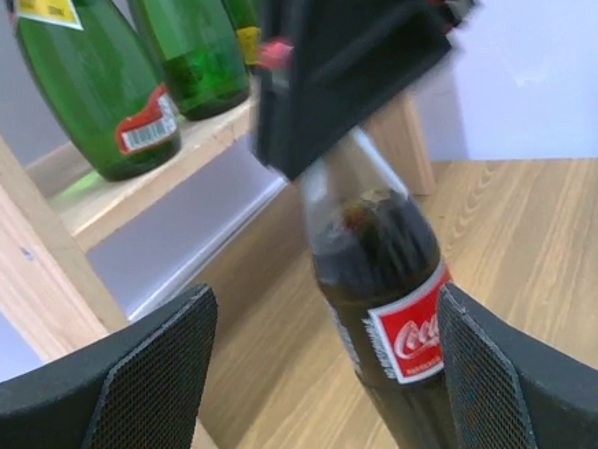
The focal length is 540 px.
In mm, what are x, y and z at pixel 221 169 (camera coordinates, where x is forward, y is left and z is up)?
(727, 102, 74)

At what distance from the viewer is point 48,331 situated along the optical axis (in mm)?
411

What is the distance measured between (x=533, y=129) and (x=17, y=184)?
0.580 meters

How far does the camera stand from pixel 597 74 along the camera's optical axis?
1.887ft

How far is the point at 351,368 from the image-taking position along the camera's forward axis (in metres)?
0.444

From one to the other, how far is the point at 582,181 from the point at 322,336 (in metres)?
0.322

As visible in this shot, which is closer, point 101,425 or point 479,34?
point 101,425

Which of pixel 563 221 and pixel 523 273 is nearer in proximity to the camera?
pixel 523 273

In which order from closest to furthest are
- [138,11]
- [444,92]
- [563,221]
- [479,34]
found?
[138,11]
[563,221]
[479,34]
[444,92]

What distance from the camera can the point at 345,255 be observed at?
8.44 inches

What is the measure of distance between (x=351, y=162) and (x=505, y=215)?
38.5 centimetres

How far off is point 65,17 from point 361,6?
19.9 cm

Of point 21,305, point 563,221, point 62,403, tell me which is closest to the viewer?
point 62,403

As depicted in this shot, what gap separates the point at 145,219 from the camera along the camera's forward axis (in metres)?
0.648

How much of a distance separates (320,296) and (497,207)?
21.3cm

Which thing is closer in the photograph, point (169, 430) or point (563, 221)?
point (169, 430)

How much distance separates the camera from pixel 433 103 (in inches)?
27.93

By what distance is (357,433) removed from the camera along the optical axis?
1.280 ft

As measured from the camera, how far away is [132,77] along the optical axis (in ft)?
1.090

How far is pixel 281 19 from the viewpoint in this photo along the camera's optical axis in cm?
22.4

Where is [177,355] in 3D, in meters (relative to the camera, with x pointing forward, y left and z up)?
(0.118, 0.026, -0.028)

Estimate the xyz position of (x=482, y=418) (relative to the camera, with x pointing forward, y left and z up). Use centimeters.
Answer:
(9.8, -3.5, -3.7)

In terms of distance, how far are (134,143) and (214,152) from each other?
2.27 inches
